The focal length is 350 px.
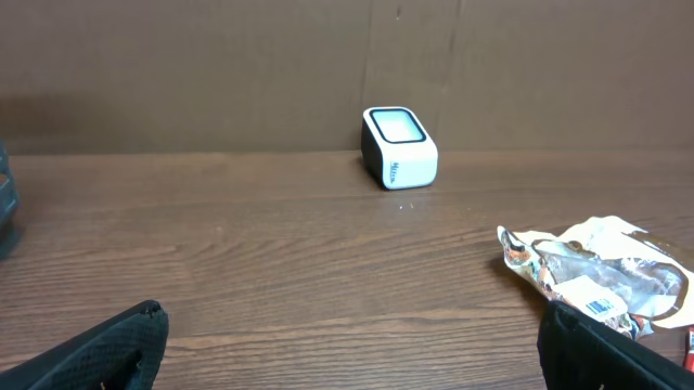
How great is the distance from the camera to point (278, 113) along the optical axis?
59.8 cm

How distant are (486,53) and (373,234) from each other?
40.0cm

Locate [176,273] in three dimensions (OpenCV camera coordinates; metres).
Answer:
(-0.168, 0.076, 0.344)

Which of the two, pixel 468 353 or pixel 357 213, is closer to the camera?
pixel 468 353

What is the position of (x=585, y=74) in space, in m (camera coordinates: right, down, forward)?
(0.442, -0.228, 0.649)

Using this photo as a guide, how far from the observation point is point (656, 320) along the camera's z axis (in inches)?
12.72

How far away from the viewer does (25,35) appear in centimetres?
49.2

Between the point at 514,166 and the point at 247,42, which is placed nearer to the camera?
the point at 247,42

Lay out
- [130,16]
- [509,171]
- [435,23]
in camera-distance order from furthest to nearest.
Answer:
[509,171] > [435,23] > [130,16]

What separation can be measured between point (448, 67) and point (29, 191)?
64.3 centimetres

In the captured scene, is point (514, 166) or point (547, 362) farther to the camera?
point (514, 166)

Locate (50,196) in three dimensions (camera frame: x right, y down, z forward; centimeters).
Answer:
(-38.0, 0.0, 44.6)

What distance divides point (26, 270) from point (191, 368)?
213 mm

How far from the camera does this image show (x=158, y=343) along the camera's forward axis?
9.3cm

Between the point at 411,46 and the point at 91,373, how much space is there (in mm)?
600

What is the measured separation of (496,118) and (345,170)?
32.1 cm

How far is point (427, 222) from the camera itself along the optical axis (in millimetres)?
451

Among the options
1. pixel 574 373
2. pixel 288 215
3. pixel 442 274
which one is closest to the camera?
pixel 574 373

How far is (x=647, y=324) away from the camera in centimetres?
31.4

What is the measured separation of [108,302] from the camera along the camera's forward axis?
30.7 centimetres

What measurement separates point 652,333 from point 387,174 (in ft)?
1.075

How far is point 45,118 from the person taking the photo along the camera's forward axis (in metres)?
0.549

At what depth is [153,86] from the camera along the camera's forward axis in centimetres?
54.8
